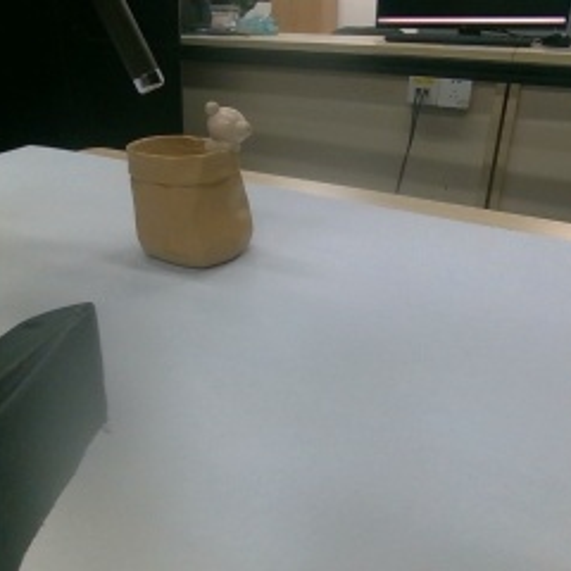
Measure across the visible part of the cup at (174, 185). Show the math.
Physical size ≈ 7.6 cm
Edge pixels: (132, 187), (244, 184)
Apparent size = √((244 - 132)² + (187 - 184)²) = 112 px
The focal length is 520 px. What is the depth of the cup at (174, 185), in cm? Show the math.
Depth = focal length × physical size / apparent size = 520 × 7.6 / 112 = 35.3 cm
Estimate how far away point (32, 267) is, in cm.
36.3
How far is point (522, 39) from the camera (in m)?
1.519
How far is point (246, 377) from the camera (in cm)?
25.8
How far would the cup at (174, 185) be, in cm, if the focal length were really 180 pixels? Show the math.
Depth = focal length × physical size / apparent size = 180 × 7.6 / 112 = 12.2 cm
